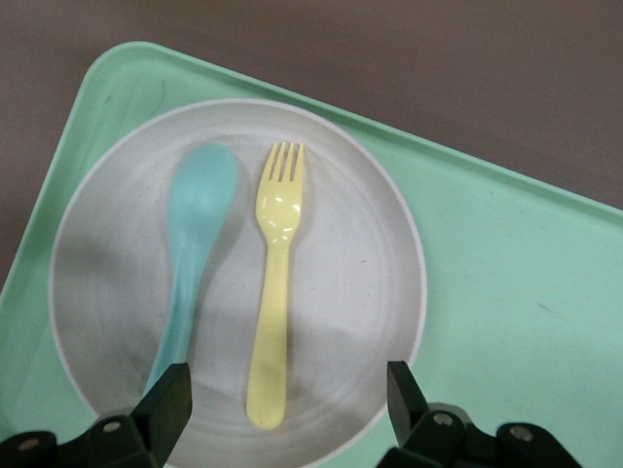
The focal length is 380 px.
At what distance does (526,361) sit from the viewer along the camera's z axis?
0.687 ft

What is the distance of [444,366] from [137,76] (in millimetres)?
248

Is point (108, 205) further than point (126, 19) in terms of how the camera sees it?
No

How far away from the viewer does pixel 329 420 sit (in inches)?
7.97

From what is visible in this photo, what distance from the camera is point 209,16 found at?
230 mm

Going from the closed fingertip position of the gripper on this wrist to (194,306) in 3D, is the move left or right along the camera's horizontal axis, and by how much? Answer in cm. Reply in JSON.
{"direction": "left", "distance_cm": 5.6}

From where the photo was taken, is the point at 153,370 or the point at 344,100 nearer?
the point at 153,370

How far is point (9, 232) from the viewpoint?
0.754ft

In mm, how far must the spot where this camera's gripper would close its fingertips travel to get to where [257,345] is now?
47

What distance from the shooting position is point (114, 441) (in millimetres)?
101

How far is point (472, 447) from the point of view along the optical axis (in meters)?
0.10

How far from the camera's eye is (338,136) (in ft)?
0.65

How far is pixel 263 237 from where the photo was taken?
21.5 centimetres

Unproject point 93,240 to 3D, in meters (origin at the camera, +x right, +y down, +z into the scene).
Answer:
(-0.121, 0.003, 0.205)

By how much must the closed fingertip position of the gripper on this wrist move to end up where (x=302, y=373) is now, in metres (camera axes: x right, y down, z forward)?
(0.004, 0.018, 0.047)

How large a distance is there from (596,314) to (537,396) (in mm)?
56

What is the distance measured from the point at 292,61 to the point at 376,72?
5.1 cm

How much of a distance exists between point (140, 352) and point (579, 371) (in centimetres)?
24.6

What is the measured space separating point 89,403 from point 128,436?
118mm

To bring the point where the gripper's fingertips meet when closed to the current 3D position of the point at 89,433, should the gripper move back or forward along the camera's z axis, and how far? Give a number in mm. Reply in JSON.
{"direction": "back", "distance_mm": 59}

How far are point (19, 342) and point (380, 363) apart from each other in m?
0.21

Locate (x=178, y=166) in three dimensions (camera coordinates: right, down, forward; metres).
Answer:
(-0.075, -0.038, 0.208)

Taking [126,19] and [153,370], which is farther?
[126,19]

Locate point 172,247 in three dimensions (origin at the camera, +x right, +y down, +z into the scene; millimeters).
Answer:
(-76, 6, 204)

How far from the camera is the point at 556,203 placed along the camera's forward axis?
21.2cm
